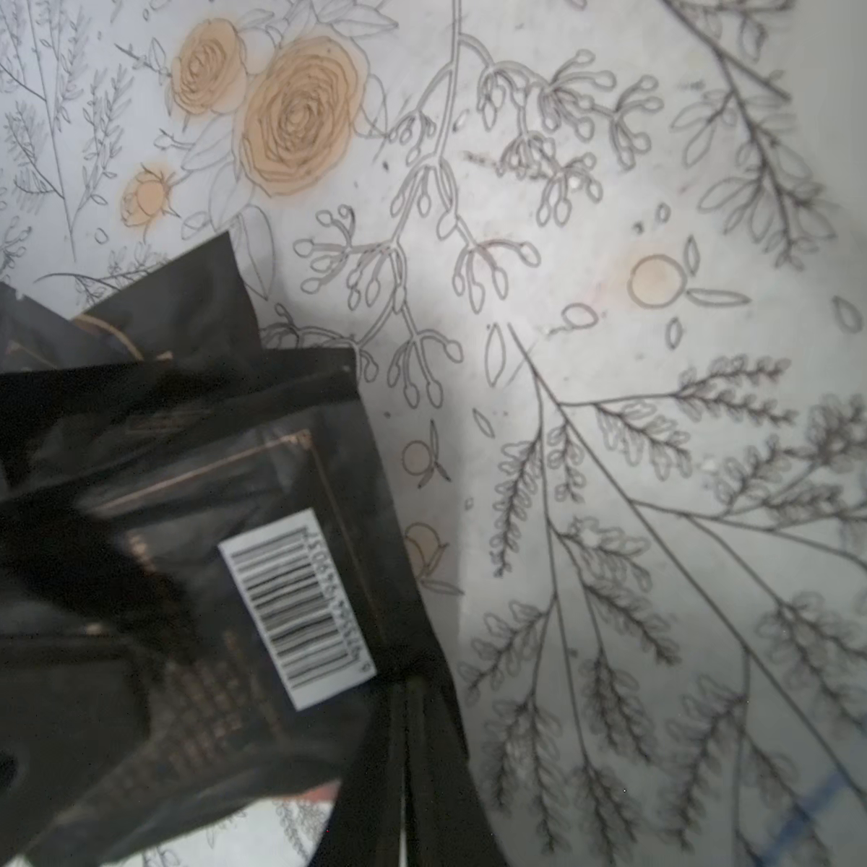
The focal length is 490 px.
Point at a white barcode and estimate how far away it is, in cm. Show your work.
Location: (277, 558)
Edges: (264, 525), (338, 694)
Size in the image = sqrt((338 - 264)^2 + (694 - 525)^2) = 184 px
Real size ≈ 3.4 cm
Depth = focal length * real size / size in the image = 490 * 3.4 / 184 = 9.1 cm
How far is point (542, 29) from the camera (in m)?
0.100
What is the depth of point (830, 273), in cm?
7.7
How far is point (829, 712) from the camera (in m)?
0.073
